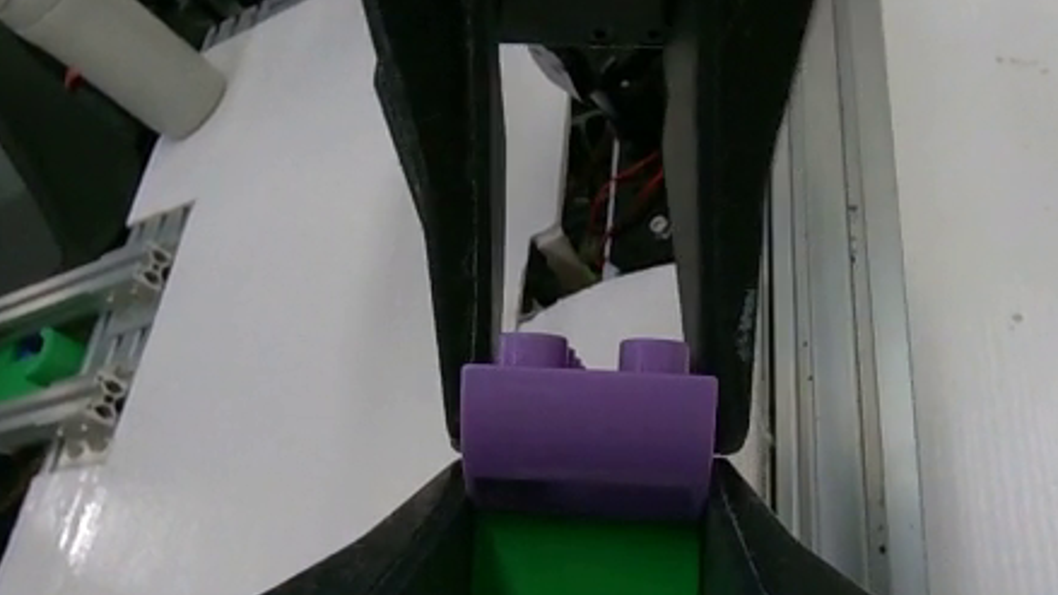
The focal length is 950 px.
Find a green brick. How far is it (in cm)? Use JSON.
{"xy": [591, 588], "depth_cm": 12.6}
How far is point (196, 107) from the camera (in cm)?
84.5
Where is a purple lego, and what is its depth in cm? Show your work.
Location: (560, 434)
Edges: (463, 420), (714, 433)
Span in pixels = sqrt((714 - 463)**2 + (433 - 420)**2) = 251 px
Physical span ~ 3.2 cm
Distance = focal length * physical span / span in pixels = 950 * 3.2 / 251 = 12.1 cm
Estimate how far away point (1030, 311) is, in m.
0.391
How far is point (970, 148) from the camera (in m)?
0.444
